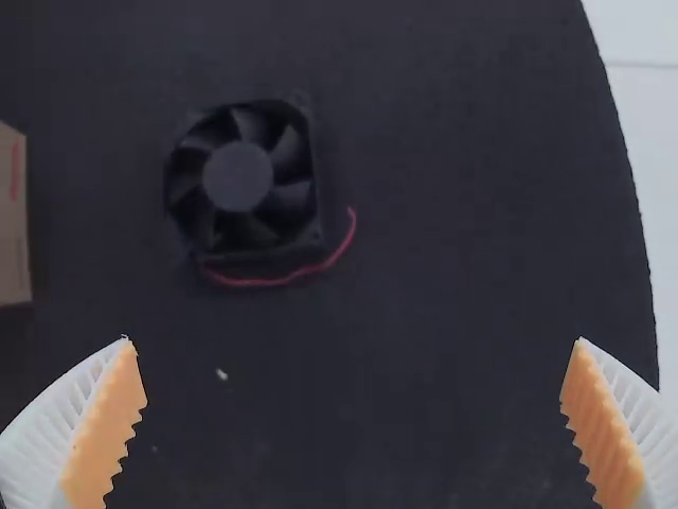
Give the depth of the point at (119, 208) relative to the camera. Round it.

Approximately 0.36 metres

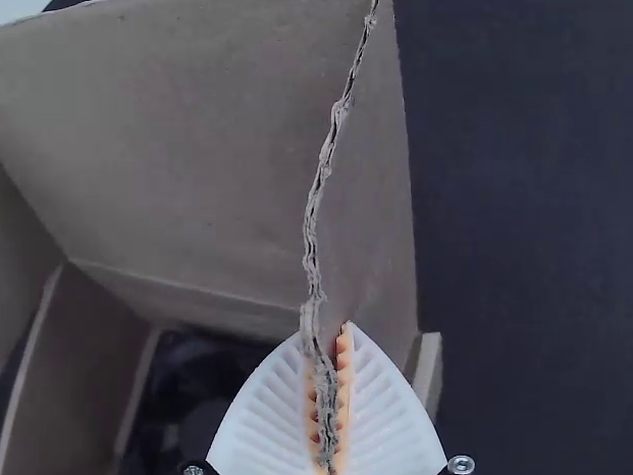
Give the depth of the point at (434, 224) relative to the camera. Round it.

Approximately 0.31 metres

